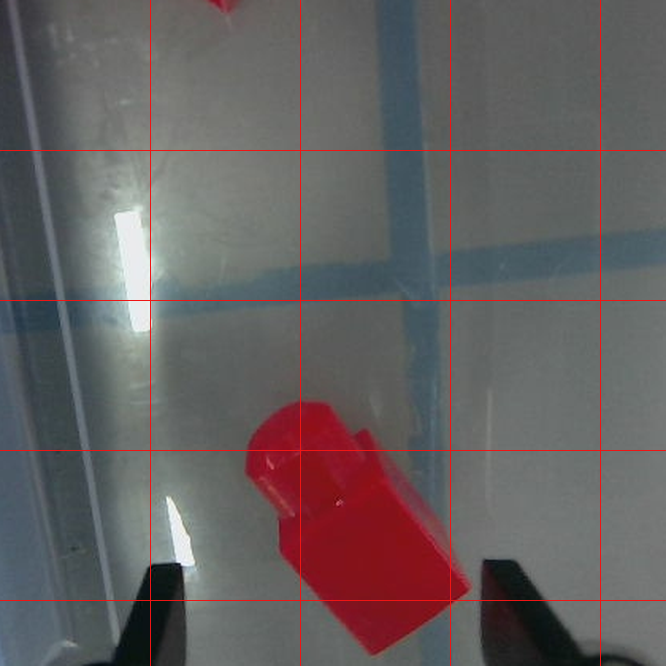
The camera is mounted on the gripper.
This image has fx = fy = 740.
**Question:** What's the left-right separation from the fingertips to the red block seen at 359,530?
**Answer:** 8 mm right

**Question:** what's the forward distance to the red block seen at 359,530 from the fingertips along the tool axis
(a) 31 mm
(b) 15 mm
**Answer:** b

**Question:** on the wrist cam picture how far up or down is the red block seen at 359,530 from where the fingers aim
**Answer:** 9 mm up

